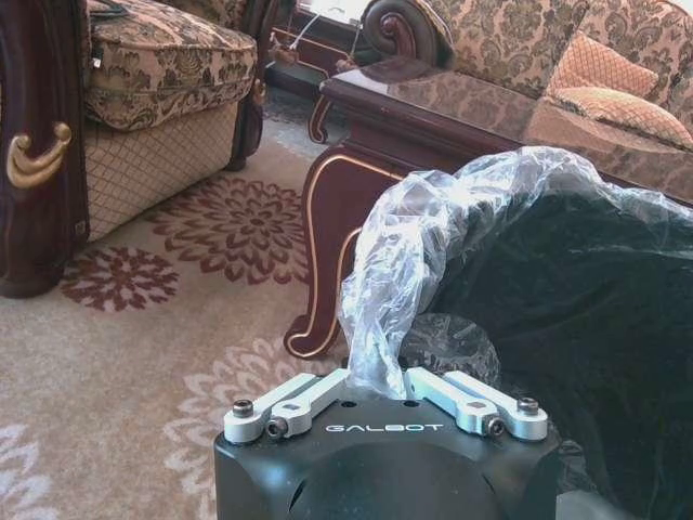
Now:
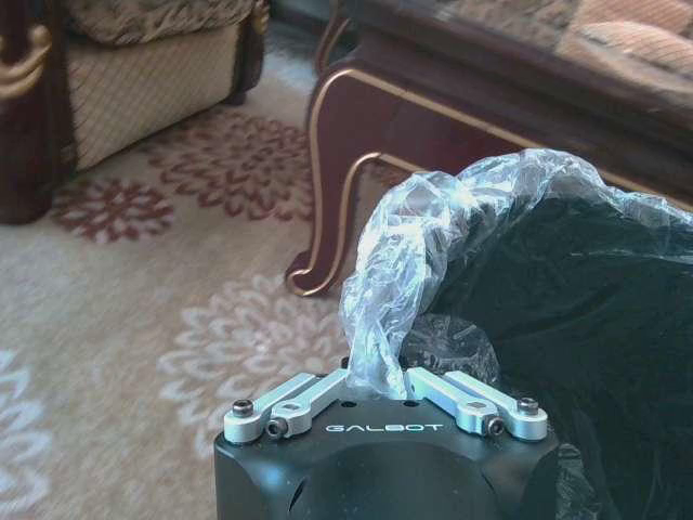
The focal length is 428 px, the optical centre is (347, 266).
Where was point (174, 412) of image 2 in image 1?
[178, 482]
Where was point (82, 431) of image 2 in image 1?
[89, 505]
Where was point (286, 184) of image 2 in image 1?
[284, 247]
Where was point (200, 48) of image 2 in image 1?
[204, 124]
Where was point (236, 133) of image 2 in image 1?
[236, 198]
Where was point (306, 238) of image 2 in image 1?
[304, 300]
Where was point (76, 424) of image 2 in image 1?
[82, 498]
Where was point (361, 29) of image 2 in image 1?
[351, 122]
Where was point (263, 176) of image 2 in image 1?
[262, 239]
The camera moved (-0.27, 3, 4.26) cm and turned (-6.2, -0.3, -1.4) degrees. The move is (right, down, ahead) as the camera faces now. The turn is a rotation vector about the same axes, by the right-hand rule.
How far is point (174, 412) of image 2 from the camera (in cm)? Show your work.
Same point in image 1: (178, 482)
Lens distortion: small
Corrected for the turn = (178, 482) rotated by (6.2, 0.3, 1.4) degrees = (184, 422)
Parallax in x = 184 − 174 = 10 px
Pixels from centre = 184 − 347 = -163 px
Depth = (focal length × move right − pixels from centre × move ahead) / parallax = (428 × (-0.27) − (-163) × 4.26) / 10 = (-115.56 − (-694.38)) / 10 = 578.82 / 10 = 57.9 cm
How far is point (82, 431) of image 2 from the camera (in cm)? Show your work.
Same point in image 1: (89, 505)
Lens distortion: small
Corrected for the turn = (89, 505) rotated by (6.2, 0.3, 1.4) degrees = (100, 441)
Parallax in x = 100 − 82 = 18 px
Pixels from centre = 100 − 347 = -247 px
Depth = (focal length × move right − pixels from centre × move ahead) / parallax = (428 × (-0.27) − (-247) × 4.26) / 18 = (-115.56 − (-1052.22)) / 18 = 936.66 / 18 = 52.0 cm
